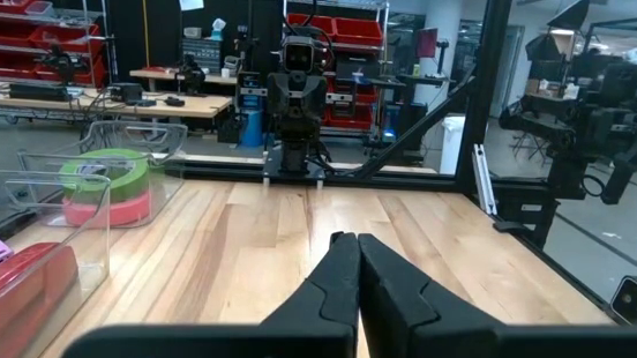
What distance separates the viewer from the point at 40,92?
6.386ft

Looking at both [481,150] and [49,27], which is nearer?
[481,150]

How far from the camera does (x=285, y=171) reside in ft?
2.517

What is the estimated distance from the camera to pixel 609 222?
3072 millimetres

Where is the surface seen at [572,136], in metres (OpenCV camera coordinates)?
(0.538, -0.089, 0.777)

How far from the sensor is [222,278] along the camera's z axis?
1.407 ft

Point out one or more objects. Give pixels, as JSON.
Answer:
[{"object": "red-pink roll", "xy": [109, 211]}]

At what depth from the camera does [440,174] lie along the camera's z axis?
0.837 meters

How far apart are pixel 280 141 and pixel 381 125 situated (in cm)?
394.9

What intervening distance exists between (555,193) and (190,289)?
2.544 ft

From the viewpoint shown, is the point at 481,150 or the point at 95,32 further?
the point at 95,32

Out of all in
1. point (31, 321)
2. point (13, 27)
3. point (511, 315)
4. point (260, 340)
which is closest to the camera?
point (260, 340)

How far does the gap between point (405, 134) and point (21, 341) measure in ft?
2.176

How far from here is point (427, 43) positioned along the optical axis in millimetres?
4234

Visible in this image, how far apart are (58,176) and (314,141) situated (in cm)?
43.0

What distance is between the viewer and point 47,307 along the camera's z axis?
334mm

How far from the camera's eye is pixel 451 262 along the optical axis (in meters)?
0.504

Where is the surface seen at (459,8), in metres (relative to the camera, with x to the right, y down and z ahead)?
(1.721, -2.071, 4.540)
